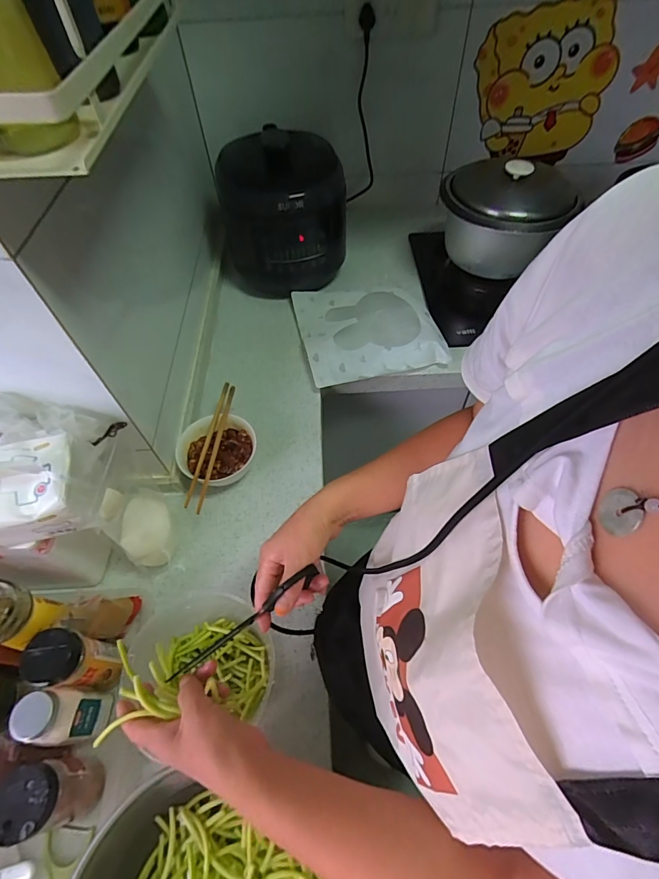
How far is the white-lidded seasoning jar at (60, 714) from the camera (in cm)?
45.6
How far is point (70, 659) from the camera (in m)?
0.441
